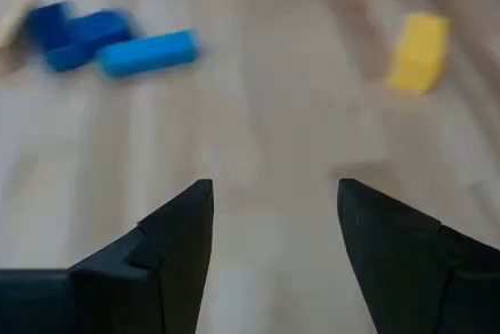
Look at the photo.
<question>Give me the fingertip distance to the blue brick at (132, 57). A rough figure will do. Write numbers in words.</question>
<answer>Twenty-three centimetres.</answer>
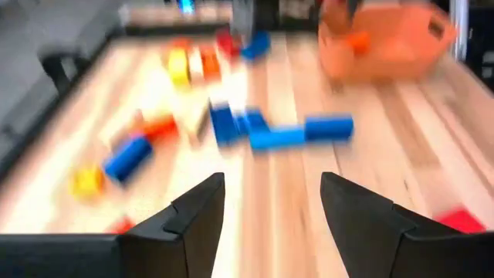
<question>Give me the fingertip distance to the blue block at (136, 150). A rough figure will do. Write numbers in words.</question>
<answer>Twenty-seven centimetres.</answer>
